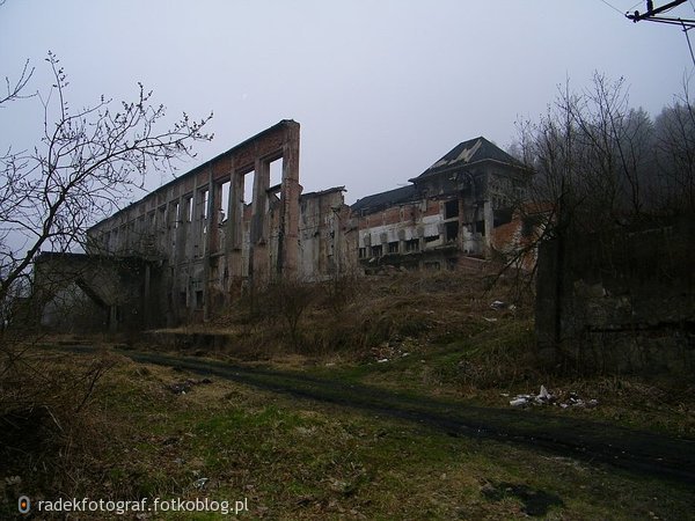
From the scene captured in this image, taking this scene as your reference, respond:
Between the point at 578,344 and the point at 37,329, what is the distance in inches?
290

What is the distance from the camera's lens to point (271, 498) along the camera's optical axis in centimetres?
368

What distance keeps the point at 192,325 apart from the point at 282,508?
66.9 feet

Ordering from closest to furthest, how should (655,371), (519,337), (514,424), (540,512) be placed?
(540,512) < (514,424) < (655,371) < (519,337)

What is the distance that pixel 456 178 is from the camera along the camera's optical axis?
39.0 meters

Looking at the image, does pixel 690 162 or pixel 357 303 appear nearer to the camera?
pixel 690 162

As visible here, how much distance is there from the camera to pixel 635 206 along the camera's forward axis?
313 inches

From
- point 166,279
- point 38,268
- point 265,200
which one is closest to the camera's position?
point 38,268

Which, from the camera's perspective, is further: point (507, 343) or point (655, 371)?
point (507, 343)

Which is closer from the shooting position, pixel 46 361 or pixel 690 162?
pixel 46 361

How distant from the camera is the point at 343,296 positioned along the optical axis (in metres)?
15.8

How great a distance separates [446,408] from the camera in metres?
6.90

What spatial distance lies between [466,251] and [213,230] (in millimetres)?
18180

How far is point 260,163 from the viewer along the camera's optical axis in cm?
2378

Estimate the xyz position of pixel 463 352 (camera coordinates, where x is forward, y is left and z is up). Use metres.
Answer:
(10.07, -2.34, -1.85)

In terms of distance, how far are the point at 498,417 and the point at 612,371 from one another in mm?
2396

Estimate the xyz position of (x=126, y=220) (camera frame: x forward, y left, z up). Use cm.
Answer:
(841, 370, 67)

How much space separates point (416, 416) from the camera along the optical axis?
6.30 meters

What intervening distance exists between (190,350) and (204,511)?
47.5 ft

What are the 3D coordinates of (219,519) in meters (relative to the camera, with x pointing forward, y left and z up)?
(3.29, 0.84, -1.70)

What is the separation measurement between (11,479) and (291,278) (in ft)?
48.9

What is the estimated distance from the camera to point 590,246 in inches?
321

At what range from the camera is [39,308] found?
4.57m
